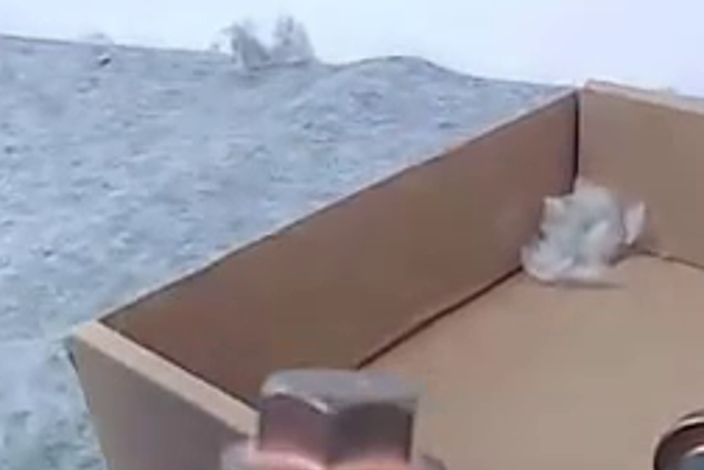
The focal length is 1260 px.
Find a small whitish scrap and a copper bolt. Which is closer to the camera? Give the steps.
Small whitish scrap: pixel (593, 228), depth: about 30.9 cm
Copper bolt: pixel (333, 449), depth: about 11.2 cm
Depths: 11.2 < 30.9
Answer: copper bolt
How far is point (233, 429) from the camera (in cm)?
19.2
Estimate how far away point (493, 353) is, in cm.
28.3
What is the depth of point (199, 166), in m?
0.42
